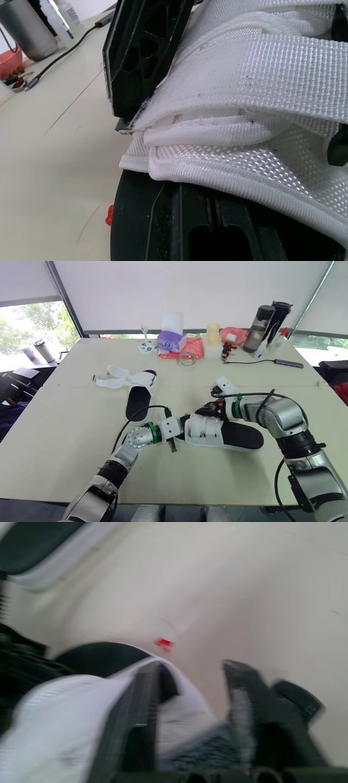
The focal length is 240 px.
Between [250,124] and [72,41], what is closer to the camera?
[250,124]

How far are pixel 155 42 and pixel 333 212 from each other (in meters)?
0.081

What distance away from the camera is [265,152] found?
0.204ft

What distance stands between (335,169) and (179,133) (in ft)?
0.150

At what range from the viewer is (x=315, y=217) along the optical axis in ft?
0.201

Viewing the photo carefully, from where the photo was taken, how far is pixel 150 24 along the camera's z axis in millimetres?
91

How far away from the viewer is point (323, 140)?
0.214ft

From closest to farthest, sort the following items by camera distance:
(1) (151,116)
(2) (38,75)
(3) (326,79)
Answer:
1. (3) (326,79)
2. (1) (151,116)
3. (2) (38,75)

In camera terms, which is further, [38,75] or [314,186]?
[38,75]

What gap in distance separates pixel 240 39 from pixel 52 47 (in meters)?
0.556

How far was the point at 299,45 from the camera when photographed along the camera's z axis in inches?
2.51

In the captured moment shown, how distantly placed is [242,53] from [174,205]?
0.047 m

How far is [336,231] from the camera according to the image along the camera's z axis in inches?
2.47

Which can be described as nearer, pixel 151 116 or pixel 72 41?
pixel 151 116

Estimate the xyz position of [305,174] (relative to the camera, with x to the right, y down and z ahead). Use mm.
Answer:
(36, 12, 64)

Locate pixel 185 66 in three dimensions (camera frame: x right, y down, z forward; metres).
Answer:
(0.004, -0.024, 0.090)

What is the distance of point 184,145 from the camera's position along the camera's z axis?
0.225 feet

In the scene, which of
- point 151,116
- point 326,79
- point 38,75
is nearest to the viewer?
point 326,79

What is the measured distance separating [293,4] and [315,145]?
0.169 feet

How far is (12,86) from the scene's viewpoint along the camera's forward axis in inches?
16.57

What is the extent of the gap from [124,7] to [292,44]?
0.191 ft

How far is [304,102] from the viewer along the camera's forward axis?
5.8 cm

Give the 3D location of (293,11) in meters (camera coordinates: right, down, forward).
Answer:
(0.042, -0.042, 0.084)
